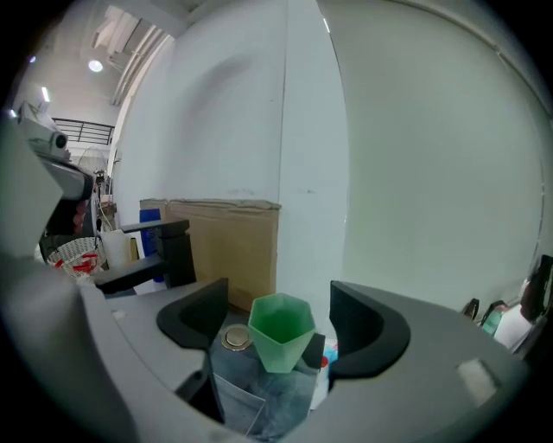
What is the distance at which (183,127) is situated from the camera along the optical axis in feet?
1.005

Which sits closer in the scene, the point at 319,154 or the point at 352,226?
the point at 319,154

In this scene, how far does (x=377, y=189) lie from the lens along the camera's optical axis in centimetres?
17.7

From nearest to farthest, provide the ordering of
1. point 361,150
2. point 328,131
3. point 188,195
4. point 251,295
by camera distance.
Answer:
point 328,131 < point 361,150 < point 251,295 < point 188,195

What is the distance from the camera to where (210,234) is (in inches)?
9.35

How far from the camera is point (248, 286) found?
218 mm

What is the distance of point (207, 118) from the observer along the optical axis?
267mm

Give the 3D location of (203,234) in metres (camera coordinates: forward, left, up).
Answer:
(0.245, 0.151, -0.031)

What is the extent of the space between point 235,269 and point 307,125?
0.265 m

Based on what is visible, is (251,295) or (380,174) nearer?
(380,174)

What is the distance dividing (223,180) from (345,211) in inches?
9.45

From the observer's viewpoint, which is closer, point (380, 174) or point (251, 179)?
point (380, 174)

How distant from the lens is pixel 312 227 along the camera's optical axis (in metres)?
0.180

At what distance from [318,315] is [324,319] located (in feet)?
0.049

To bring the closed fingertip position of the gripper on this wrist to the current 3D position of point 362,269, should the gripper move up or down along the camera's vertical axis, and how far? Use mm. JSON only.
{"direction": "down", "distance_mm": 34}

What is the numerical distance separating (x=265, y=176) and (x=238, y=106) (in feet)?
0.613

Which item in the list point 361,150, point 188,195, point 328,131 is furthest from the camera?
point 188,195

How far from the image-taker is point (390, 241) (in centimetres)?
17.7

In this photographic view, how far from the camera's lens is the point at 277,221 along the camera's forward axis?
0.614 ft

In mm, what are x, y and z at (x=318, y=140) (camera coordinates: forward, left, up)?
(162, -57, 111)

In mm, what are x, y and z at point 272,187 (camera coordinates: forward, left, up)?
(215, 8, 55)

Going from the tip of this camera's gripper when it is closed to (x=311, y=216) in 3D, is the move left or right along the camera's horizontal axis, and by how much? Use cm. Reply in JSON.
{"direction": "right", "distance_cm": 5.4}

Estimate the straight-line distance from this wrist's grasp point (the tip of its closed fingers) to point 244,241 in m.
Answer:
0.112

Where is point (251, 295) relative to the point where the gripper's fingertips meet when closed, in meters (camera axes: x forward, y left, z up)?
(0.111, 0.040, -0.085)

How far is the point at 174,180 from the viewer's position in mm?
332

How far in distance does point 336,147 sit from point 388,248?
184 millimetres

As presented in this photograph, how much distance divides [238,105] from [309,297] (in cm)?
40.9
